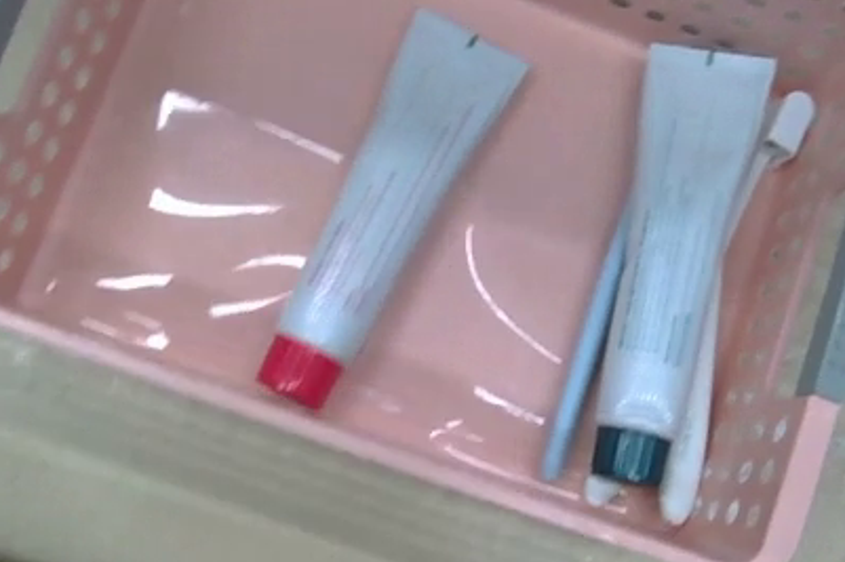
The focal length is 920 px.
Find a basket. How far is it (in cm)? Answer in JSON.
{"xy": [102, 213], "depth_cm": 35.2}
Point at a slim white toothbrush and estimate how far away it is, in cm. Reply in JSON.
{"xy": [791, 123], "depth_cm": 36.1}
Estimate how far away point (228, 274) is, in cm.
35.4
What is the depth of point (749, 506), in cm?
30.1
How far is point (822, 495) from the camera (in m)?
0.370
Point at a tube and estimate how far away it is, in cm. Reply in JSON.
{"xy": [704, 102], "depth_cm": 35.2}
